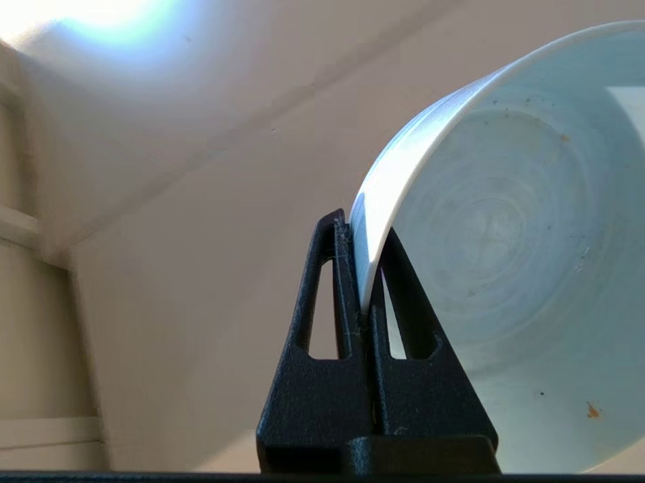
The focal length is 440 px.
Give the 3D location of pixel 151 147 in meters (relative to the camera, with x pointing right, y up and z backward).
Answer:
(-0.173, 0.095, -0.440)

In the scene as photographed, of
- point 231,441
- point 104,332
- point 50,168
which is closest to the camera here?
point 231,441

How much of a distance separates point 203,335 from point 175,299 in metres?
0.04

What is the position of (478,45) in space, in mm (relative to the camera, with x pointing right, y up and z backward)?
(134, 168, -375)

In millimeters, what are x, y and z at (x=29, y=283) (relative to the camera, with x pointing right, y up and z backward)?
(-277, -40, -404)

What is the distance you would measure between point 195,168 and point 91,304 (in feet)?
0.52

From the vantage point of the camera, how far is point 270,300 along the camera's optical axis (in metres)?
0.34

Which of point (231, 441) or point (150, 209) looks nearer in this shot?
point (231, 441)

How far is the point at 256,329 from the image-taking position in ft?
1.11

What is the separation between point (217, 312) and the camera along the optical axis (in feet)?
1.16

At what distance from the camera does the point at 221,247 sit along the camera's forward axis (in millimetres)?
376

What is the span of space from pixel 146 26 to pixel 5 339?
37.8cm

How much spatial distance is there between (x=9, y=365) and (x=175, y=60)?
0.34 m

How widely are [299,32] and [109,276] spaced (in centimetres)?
30.2

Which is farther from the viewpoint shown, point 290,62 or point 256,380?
point 290,62

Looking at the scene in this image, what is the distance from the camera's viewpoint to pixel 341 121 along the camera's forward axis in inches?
15.26

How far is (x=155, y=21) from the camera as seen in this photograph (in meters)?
0.51

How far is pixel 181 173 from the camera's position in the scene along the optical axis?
0.42 metres

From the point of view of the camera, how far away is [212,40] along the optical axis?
47.3cm

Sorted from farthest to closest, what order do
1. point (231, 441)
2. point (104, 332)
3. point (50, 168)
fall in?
point (50, 168) → point (104, 332) → point (231, 441)

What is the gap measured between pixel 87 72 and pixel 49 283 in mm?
260

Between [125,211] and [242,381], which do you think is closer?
[242,381]

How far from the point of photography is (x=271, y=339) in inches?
13.11
